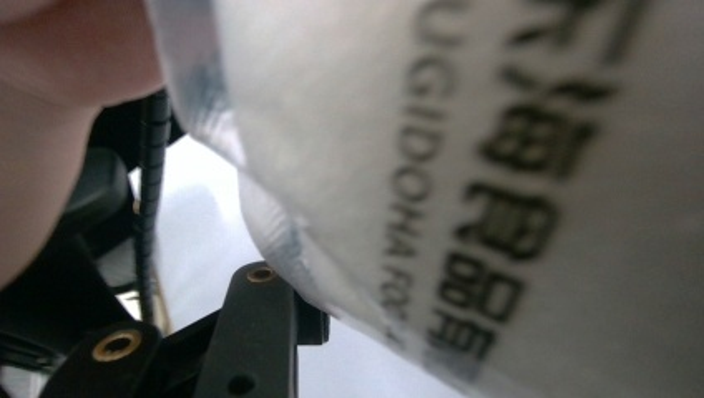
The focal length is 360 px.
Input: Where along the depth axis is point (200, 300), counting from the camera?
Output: 0.272 meters
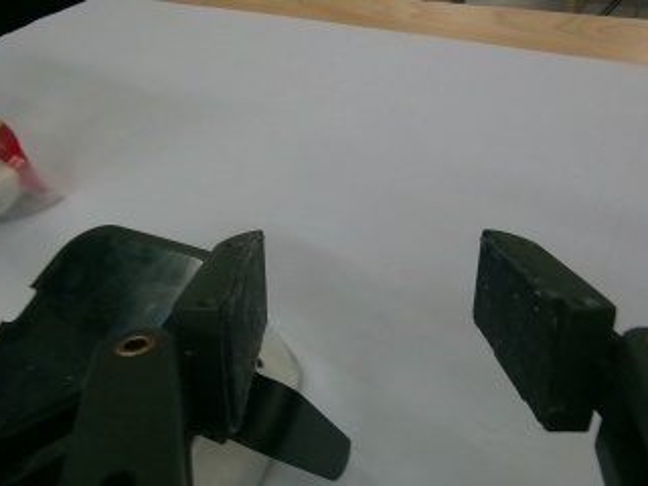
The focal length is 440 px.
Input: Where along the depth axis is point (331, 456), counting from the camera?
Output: 0.154 meters
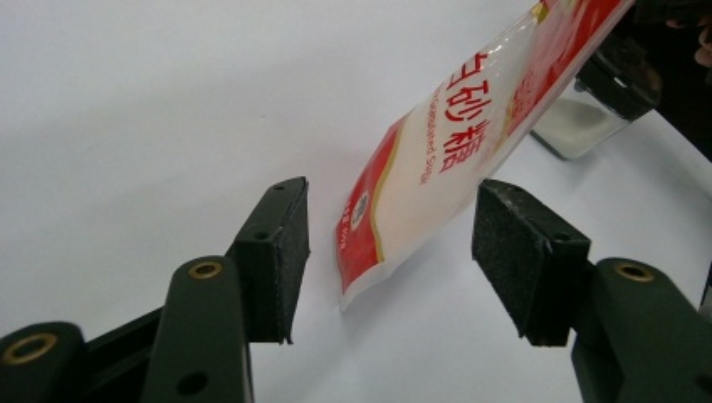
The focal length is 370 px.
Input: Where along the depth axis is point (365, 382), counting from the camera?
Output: 0.193 meters
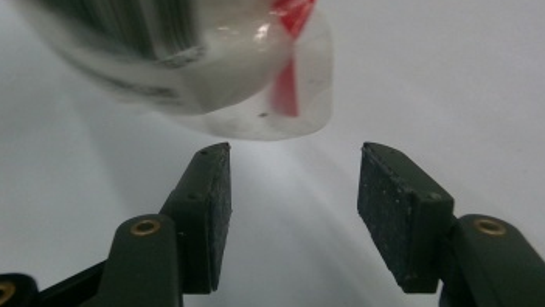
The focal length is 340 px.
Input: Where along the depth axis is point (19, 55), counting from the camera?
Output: 0.279 meters
